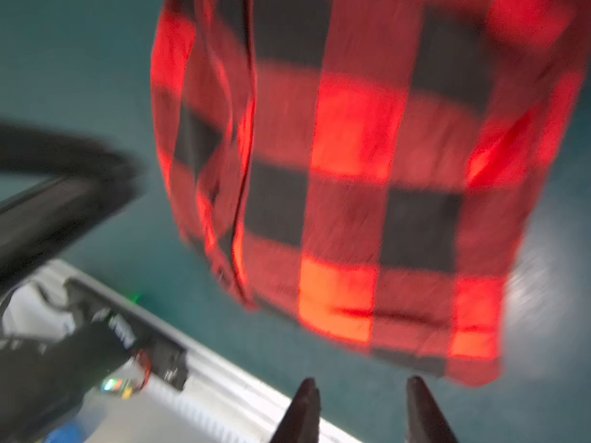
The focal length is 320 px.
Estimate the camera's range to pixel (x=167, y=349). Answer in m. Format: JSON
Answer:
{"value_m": 0.392}
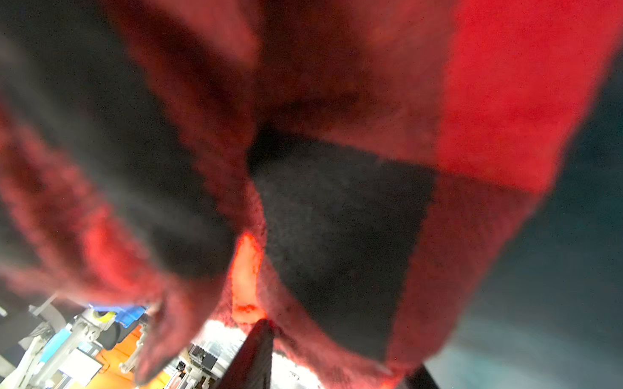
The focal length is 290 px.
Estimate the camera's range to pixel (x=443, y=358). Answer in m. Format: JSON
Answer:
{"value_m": 0.096}
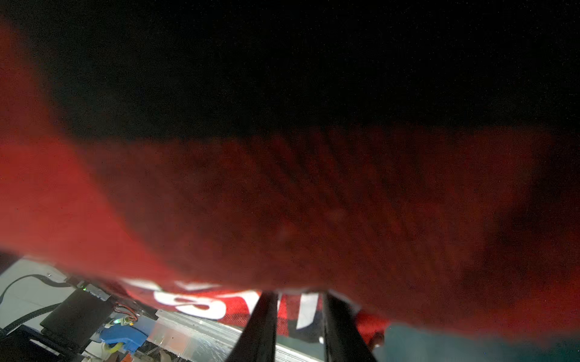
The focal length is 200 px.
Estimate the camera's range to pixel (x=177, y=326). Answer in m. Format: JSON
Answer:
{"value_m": 0.328}
